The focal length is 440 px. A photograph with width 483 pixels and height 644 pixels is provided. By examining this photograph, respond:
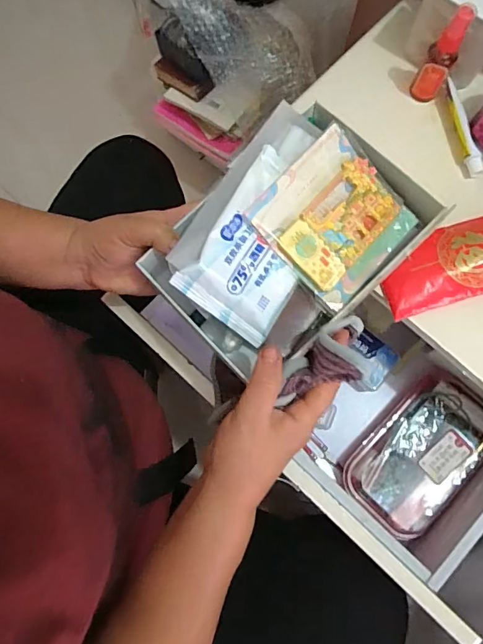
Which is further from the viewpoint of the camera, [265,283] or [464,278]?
[464,278]

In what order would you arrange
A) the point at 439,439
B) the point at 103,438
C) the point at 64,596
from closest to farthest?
the point at 64,596 < the point at 103,438 < the point at 439,439

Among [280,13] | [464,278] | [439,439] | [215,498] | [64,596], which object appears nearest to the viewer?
[64,596]

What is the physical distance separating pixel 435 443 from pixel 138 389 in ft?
1.12

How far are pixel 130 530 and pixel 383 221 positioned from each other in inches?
12.76

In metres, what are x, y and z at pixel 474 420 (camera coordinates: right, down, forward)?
(0.274, 0.117, 0.522)

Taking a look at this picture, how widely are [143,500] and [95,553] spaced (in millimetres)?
117

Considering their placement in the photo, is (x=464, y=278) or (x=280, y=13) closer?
(x=464, y=278)

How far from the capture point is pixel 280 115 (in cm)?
32.7

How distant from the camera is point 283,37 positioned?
650 mm

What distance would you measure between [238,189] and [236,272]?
0.06 metres

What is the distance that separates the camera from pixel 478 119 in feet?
1.50

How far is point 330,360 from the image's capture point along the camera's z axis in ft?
0.94

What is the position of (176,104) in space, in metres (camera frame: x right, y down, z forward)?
(-0.113, -0.381, 0.773)

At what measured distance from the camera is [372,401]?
567 mm

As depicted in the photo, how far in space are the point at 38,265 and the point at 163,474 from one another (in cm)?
23.5

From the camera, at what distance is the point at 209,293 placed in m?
0.31

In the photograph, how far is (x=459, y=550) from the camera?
444 millimetres

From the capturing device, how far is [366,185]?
33.1cm

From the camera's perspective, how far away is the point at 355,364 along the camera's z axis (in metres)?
0.27

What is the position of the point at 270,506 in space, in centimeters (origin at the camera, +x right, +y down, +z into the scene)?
(3.3, 21.4, 51.1)

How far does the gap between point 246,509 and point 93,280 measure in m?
0.22
